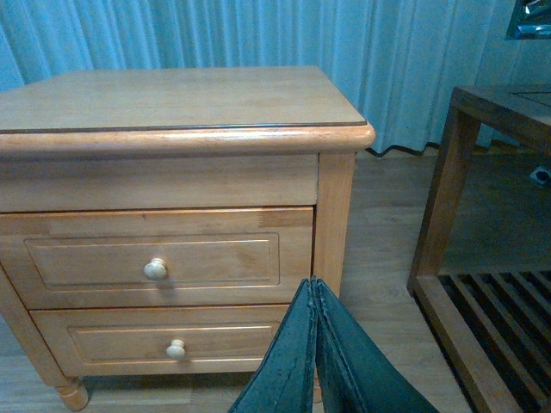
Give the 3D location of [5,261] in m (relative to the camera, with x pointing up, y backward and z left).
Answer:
(-0.061, -0.402, 0.320)

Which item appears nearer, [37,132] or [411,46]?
[37,132]

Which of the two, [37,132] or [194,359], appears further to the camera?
[194,359]

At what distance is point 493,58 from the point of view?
1.410 metres

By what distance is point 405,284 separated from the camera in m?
0.844

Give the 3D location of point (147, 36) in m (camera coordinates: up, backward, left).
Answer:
(0.612, -1.192, 0.450)

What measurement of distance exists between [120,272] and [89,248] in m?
0.045

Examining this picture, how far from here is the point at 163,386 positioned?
0.617m

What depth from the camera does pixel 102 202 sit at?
0.363 m

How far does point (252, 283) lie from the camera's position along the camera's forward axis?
42.8 centimetres

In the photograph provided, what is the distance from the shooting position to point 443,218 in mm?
692

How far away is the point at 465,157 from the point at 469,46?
1.041 metres

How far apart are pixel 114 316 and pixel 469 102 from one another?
0.624m

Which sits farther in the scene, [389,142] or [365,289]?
[389,142]

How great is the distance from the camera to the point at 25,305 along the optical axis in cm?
43.8

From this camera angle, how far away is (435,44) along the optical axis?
53.47 inches

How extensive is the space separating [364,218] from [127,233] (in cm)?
85.8

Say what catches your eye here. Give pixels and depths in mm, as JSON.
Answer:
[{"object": "dark slatted wooden stand", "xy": [483, 284], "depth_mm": 748}, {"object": "drawer", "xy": [155, 258], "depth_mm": 402}]
